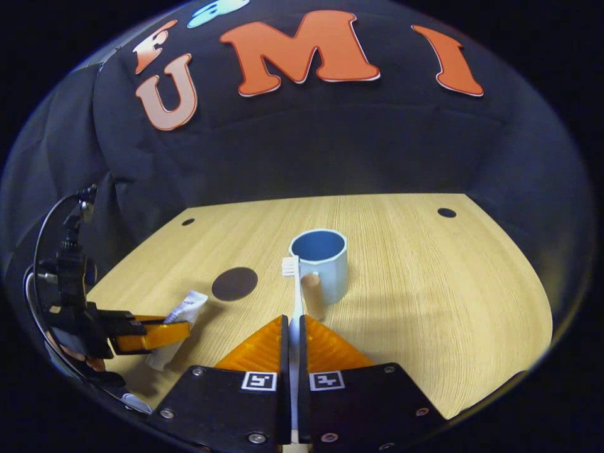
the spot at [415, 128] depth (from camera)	16.6 in
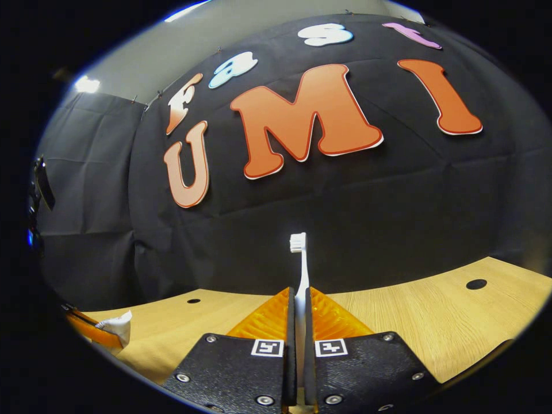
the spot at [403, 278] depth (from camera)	14.8 in
